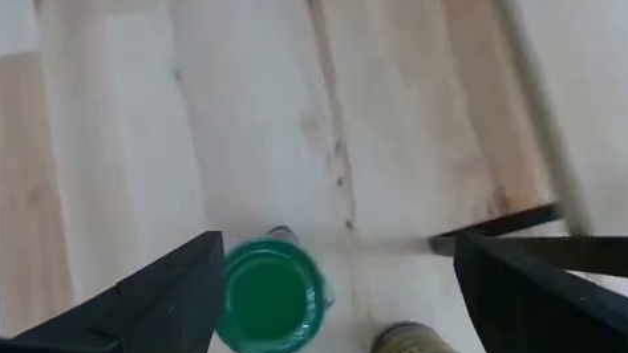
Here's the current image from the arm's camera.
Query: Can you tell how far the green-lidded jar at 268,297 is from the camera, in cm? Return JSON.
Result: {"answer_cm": 16}
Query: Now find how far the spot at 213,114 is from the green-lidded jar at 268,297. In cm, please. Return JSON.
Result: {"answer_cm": 15}
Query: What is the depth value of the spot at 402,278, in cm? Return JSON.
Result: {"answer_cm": 27}
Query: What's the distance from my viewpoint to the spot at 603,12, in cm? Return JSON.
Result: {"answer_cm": 29}
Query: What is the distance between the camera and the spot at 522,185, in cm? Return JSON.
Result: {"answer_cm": 28}
